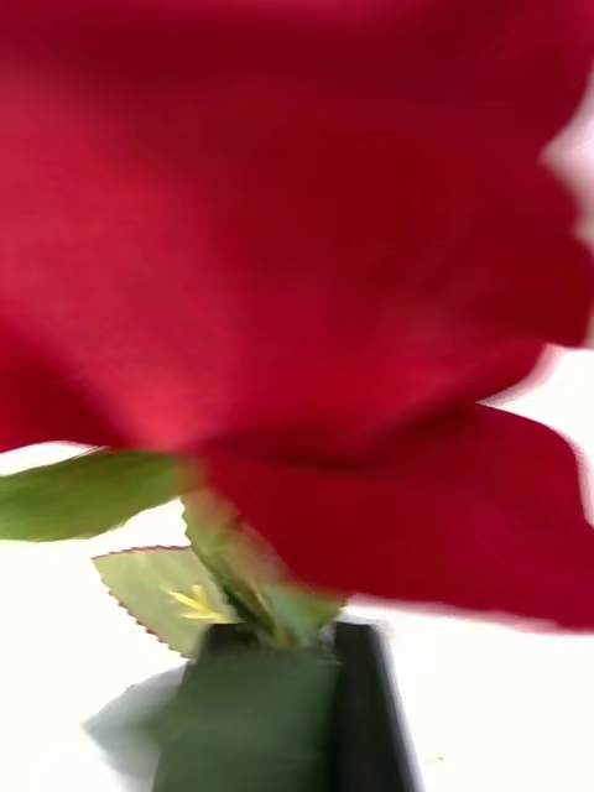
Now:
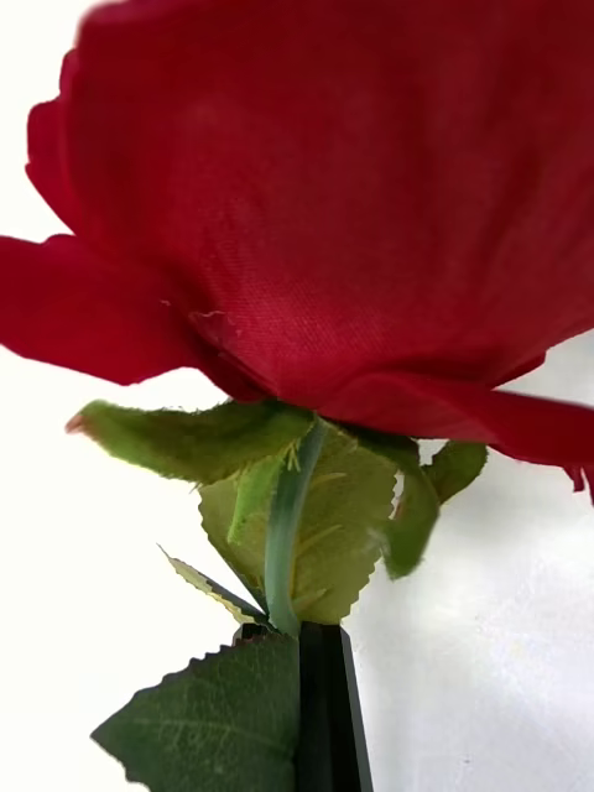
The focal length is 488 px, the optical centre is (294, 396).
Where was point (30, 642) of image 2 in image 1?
out of view
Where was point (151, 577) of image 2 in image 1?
out of view
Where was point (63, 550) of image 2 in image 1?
out of view
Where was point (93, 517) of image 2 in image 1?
out of view
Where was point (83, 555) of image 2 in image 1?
out of view
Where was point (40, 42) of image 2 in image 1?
out of view
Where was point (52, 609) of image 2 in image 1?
out of view
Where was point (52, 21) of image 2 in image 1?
out of view
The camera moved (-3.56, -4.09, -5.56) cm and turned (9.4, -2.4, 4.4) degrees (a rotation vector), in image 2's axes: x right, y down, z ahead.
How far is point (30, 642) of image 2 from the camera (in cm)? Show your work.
Same point in image 1: out of view, so can't triangulate
Depth ≈ 17.7 cm
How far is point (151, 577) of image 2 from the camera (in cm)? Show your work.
Same point in image 1: out of view, so can't triangulate
Depth ≈ 16.7 cm
